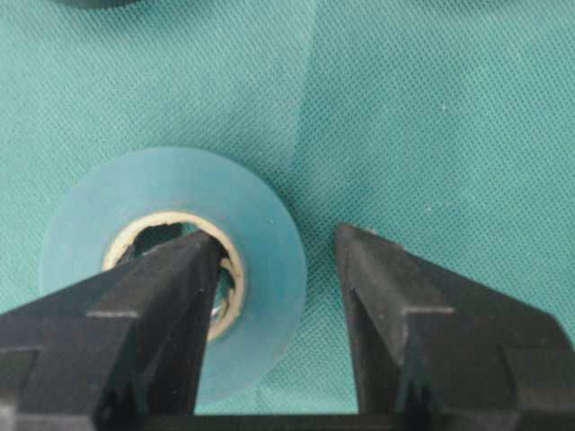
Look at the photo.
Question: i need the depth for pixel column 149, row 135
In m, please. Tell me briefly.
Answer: Looks like 0.167 m.

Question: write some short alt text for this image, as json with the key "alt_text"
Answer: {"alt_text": "dark gripper fingers over a roll of tape on teal cloth"}

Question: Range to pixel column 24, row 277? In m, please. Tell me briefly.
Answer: Maybe 0.174 m.

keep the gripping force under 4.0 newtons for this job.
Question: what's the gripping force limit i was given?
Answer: the gripping force should stay under 4.0 newtons.

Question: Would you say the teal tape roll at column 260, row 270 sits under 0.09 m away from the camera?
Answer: no

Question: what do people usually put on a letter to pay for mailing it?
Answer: a postage stamp

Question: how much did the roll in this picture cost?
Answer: i can't tell what it cost from a photo.

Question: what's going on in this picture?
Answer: a dark two-fingered gripper is reaching down at a bluish roll of tape with a cardboard core, lying on a teal fabric surface.

